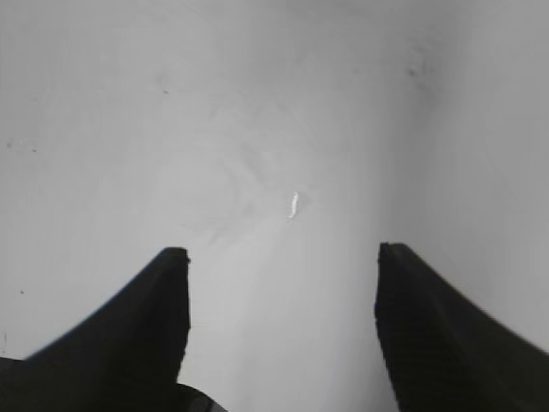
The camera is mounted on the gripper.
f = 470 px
1. how far away is point (21, 269) from the camera in this shot
Report lengths in m. Digits only.
0.343
2. Camera distance of point (37, 118)? Report lengths in m. Digits only.
0.312
3. Can you measure point (113, 73) to point (395, 10)? Report lengths in m. Digits only.
0.178
4. Point (202, 31) is how far from the camera? Report lengths in m. Digits only.
0.288
5. Camera-to-point (395, 10) range? Report lengths in m. Digits only.
0.277
6. How far does point (498, 139) lie from the point of view of this shot? Report lengths in m. Digits only.
0.295
